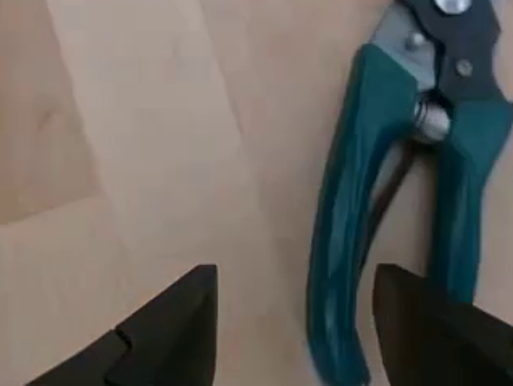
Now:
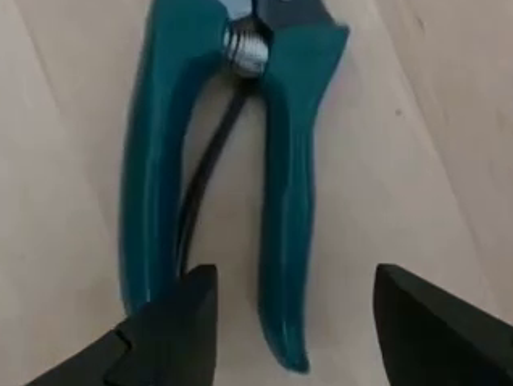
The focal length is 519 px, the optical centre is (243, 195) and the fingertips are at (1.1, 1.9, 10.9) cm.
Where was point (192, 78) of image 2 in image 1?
[384, 140]
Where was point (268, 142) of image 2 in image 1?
[439, 205]
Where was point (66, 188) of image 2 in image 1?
[248, 233]
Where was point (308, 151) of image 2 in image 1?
[478, 213]
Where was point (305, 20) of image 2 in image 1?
[480, 95]
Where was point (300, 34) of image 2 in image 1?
[477, 107]
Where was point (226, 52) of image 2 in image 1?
[414, 119]
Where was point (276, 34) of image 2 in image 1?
[457, 106]
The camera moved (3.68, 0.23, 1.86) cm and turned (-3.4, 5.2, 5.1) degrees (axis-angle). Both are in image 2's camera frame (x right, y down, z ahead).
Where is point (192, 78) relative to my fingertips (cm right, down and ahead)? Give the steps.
Same point in image 1: (384, 140)
Lens distortion: small
Corrected for the turn = (384, 140) rotated by (3.4, -5.2, -5.1) degrees = (329, 100)
Disparity in x = 329 − 192 = 137 px
Pixels from centre = 329 − 243 = 86 px
Depth = (focal length × move right − pixels from centre × move ahead) / disparity = (519 × 3.68 − 86 × 1.86) / 137 = (1909.92 − 159.96) / 137 = 1749.96 / 137 = 12.8 cm
Right of the camera = (x − centre x) × depth / focal length = (192 − 243) × 12.8 / 519 = -1.3 cm
Down from the camera = (y − centre y) × depth / focal length = (78 − 195) × 12.8 / 519 = -2.9 cm
From the fingertips = (right, down, depth) − fingertips = (-1.3, -2.9, 12.8) − (1.1, 1.9, 10.9) = (-2.4, -4.8, 1.9) cm
Between the fingers? no
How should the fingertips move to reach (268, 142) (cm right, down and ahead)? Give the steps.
Same point in image 1: (439, 205)
Lens distortion: small
Corrected for the turn = (439, 205) rotated by (3.4, -5.2, -5.1) degrees = (386, 159)
Disparity in x = 386 − 268 = 118 px
Pixels from centre = 386 − 243 = 143 px
Depth = (focal length × move right − pixels from centre × move ahead) / disparity = (519 × 3.68 − 143 × 1.86) / 118 = (1909.92 − 265.98) / 118 = 1643.94 / 118 = 13.9 cm
Right of the camera = (x − centre x) × depth / focal length = (268 − 243) × 13.9 / 519 = 0.7 cm
Down from the camera = (y − centre y) × depth / focal length = (142 − 195) × 13.9 / 519 = -1.4 cm
From the fingertips = (right, down, depth) − fingertips = (0.7, -1.4, 13.9) − (1.1, 1.9, 10.9) = (-0.4, -3.3, 3.0) cm
Between the fingers? no
